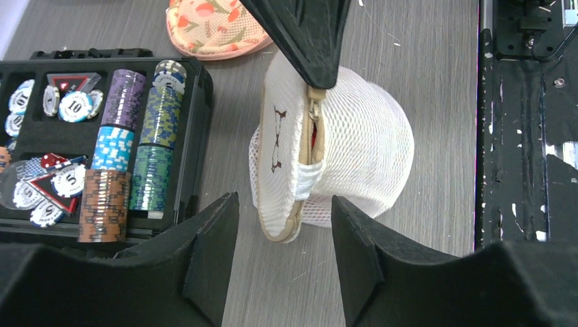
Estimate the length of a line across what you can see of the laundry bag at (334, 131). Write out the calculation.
True size ~ 11.4 cm
Edges: (314, 225), (349, 69)
Size in pixels = sqrt((349 - 314)**2 + (225 - 69)**2) = 160 px
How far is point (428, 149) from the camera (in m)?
0.337
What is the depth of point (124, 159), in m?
0.323
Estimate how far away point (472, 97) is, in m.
0.345
